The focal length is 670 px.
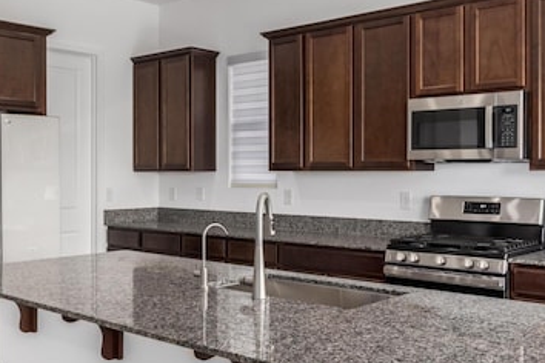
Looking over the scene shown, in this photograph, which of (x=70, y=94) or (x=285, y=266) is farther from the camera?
(x=70, y=94)

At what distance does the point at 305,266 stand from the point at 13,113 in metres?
2.36

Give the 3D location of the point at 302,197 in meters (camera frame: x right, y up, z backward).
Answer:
(0.23, -0.12, -5.13)

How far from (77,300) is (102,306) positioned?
157 millimetres

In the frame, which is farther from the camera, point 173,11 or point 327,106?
point 173,11

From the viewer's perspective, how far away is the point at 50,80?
5565 millimetres

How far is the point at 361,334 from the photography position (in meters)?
1.88

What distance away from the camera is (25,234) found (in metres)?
4.56

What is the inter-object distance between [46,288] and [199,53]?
3.32 meters

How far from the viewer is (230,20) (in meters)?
5.68

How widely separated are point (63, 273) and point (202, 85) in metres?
2.94

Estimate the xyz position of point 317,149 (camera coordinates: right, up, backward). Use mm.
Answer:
(313, 219, -4613)

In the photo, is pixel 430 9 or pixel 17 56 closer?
pixel 430 9

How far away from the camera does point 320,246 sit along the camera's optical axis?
4.32 meters

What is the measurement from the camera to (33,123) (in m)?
4.60

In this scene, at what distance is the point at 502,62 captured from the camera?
3.69 meters

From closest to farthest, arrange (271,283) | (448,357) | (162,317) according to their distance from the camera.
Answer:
(448,357) < (162,317) < (271,283)

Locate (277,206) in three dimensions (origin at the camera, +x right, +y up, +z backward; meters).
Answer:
(0.04, -0.20, -5.28)

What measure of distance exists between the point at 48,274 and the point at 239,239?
6.47ft

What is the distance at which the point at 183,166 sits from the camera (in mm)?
5630

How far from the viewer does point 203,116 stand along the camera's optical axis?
5660mm

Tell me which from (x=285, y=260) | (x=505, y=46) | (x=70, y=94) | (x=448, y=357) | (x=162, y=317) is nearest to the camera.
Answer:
(x=448, y=357)

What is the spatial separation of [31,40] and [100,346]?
2.95 meters
